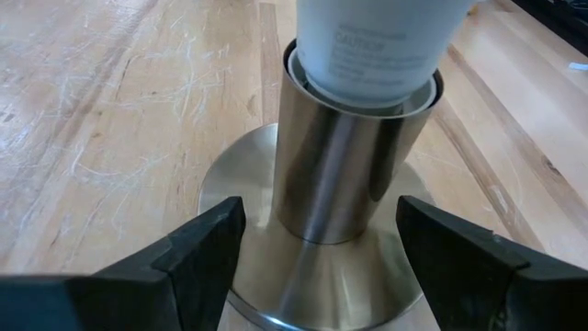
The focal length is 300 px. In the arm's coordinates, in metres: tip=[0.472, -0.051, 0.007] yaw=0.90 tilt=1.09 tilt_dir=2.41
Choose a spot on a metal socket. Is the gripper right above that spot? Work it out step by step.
Metal socket: at (344, 175)
Going straight down, the gripper lands at: (320, 217)
Offset right in the picture ≈ 0.004 m
Offset up in the picture ≈ 0.000 m
Picture right, in the arm's axes = (cos(yaw), sin(yaw)) = (cos(0.90), sin(0.90)) = (0.622, 0.783)
Picture up, in the arm's axes = (-sin(yaw), cos(yaw)) = (-0.783, 0.622)
Move = offset right × picture right + offset up × picture up = 0.004 × (0.622, 0.783) + 0.000 × (-0.783, 0.622) = (0.002, 0.003) m
Target = tip + move = (0.472, -0.051) + (0.002, 0.003) = (0.474, -0.048) m
Distance to move = √(0.002² + 0.003²) = 0.004 m
Lined up (within 0.02 m)? 0.004 < 0.02, so yes
